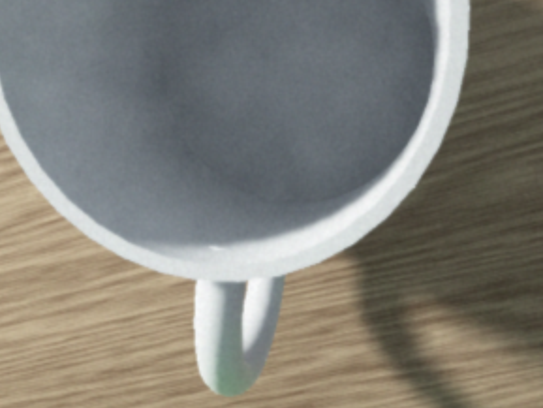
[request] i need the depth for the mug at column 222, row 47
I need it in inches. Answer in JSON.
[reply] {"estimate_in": 7.8}
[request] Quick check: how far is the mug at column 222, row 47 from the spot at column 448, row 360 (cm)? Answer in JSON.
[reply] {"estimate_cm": 11.4}
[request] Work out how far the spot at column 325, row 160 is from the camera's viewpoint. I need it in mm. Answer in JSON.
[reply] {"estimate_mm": 197}
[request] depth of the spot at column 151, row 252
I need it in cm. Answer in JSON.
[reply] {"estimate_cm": 12.4}
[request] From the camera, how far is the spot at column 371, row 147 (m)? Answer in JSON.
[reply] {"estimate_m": 0.194}
